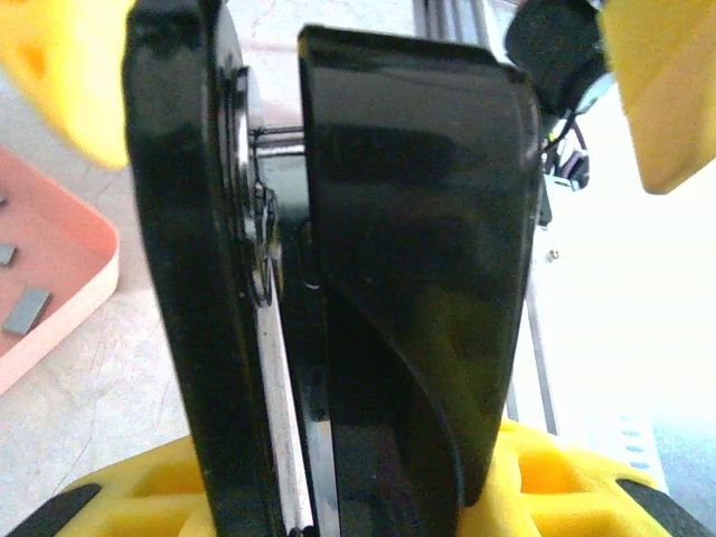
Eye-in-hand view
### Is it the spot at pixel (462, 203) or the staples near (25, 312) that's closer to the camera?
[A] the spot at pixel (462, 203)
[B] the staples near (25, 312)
[A] the spot at pixel (462, 203)

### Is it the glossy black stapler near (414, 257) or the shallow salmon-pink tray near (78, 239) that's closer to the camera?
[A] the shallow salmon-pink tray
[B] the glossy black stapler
[B] the glossy black stapler

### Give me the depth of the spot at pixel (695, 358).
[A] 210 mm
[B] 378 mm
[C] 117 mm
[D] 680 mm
[B] 378 mm

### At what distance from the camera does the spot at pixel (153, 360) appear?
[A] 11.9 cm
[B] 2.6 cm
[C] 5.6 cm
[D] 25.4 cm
[D] 25.4 cm

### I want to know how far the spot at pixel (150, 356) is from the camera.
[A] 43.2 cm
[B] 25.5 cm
[B] 25.5 cm

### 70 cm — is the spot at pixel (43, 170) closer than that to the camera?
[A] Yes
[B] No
[A] Yes

